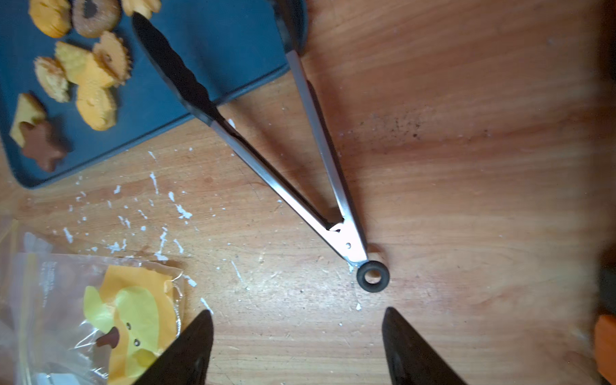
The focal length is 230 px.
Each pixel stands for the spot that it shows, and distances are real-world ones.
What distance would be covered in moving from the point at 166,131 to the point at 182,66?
68mm

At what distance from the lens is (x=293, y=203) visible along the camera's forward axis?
0.545 feet

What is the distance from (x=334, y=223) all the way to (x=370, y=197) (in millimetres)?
34

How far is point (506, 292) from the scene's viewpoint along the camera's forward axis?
0.161 meters

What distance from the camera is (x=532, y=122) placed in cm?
14.8

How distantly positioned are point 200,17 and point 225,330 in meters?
0.269

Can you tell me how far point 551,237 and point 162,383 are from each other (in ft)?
0.708

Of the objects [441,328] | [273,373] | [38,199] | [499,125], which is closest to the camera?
[499,125]

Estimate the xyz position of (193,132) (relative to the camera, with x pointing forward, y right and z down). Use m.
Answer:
(0.210, -0.107, -0.053)

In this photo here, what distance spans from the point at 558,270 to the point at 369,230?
0.117 m

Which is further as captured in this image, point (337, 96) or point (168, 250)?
point (168, 250)

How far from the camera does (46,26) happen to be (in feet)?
0.711

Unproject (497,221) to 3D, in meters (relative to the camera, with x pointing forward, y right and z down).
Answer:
(0.158, 0.127, 0.018)

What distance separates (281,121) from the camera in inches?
7.40

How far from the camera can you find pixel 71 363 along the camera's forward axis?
24.0 centimetres

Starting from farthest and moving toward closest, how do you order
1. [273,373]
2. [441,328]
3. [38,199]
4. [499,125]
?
1. [38,199]
2. [273,373]
3. [441,328]
4. [499,125]

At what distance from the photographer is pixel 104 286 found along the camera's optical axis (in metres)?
0.242

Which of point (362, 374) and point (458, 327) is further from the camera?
point (362, 374)

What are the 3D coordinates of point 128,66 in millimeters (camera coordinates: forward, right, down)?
(211, -172, -112)

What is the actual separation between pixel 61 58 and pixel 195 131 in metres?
0.169

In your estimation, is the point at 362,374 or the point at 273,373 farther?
the point at 273,373

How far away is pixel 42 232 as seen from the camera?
0.280m

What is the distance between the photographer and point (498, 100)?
0.151 meters
